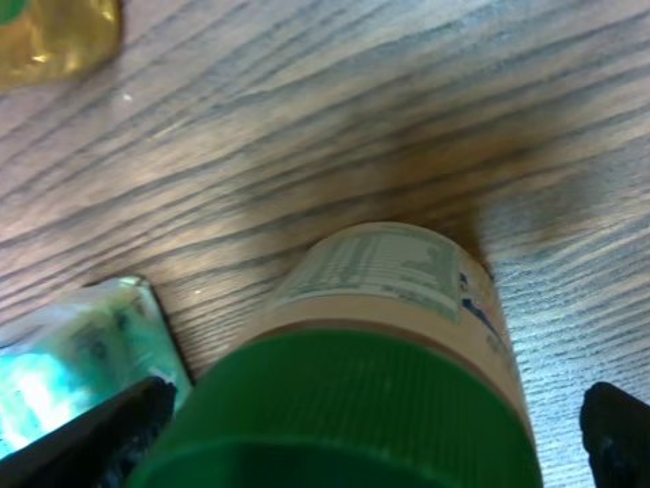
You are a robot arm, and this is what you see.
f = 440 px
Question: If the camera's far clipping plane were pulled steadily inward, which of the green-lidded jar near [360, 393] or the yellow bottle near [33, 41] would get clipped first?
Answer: The yellow bottle.

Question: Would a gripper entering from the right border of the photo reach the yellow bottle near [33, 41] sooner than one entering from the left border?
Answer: No.

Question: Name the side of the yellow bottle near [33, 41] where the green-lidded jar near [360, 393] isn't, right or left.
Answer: Left.

